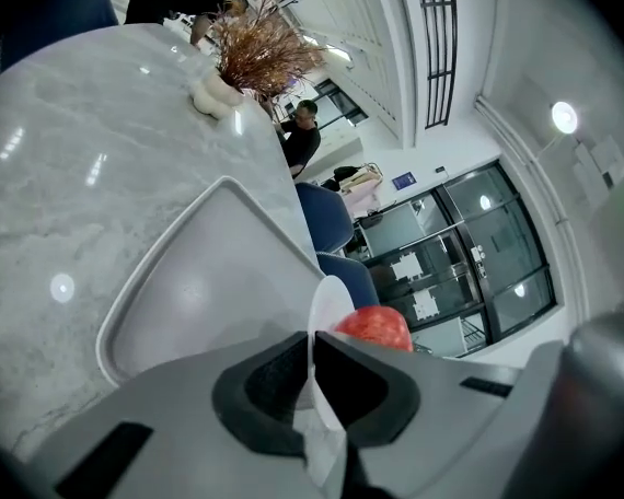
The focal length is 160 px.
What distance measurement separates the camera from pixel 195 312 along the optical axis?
13.1 centimetres

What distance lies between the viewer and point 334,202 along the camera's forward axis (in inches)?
32.93

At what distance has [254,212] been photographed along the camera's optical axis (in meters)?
0.260

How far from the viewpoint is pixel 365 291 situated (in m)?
0.629

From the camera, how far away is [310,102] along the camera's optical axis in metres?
1.169

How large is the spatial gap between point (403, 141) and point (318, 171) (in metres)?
2.059

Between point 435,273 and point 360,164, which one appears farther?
point 360,164

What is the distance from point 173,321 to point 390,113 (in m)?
4.838

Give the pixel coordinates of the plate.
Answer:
(328, 305)

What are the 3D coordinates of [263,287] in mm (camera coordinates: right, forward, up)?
(-69, 226, -53)

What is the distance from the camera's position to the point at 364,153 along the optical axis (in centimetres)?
354.5

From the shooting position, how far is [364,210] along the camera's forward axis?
307.7 cm

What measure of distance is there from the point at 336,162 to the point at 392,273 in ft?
9.384

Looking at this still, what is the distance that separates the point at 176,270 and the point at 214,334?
0.234 ft

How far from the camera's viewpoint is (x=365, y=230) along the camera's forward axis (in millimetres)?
3651

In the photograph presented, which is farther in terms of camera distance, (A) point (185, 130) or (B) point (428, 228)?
(B) point (428, 228)

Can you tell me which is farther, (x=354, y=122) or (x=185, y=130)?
(x=354, y=122)

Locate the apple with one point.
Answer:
(377, 327)

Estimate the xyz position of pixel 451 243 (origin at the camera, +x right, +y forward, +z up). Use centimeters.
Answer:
(282.2, 278.5, 13.7)
